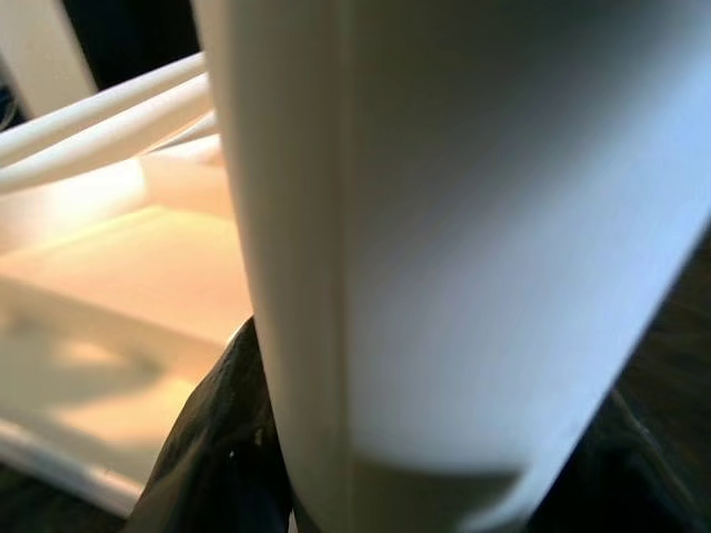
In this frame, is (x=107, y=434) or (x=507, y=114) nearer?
(x=507, y=114)

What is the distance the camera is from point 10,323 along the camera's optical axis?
0.23m

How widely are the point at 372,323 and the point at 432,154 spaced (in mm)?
21

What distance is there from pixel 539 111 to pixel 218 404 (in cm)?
5.4

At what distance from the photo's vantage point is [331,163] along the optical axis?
0.152ft

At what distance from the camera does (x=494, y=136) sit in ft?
0.14

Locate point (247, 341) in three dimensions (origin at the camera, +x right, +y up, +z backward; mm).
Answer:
(-17, -13, -72)

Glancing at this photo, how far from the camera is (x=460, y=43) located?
0.128ft

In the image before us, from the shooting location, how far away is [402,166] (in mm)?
44

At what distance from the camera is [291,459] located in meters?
0.06

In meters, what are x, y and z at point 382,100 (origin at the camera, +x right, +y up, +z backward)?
(0.002, 0.015, -0.042)

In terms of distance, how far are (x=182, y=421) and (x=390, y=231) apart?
0.134 feet

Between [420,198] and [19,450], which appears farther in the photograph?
[19,450]

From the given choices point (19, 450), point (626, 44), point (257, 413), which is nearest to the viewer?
point (626, 44)

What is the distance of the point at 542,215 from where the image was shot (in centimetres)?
4.7

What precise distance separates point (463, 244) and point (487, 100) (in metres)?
0.01

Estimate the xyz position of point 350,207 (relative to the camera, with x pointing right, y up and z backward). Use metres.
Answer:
(-0.001, 0.006, -0.048)

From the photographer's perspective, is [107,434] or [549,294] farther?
[107,434]

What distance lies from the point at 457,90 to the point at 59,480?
202 millimetres

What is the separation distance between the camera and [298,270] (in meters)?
0.06

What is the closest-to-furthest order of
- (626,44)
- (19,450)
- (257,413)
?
1. (626,44)
2. (257,413)
3. (19,450)

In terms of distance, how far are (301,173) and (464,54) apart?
2.0 centimetres

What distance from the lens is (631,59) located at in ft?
0.14
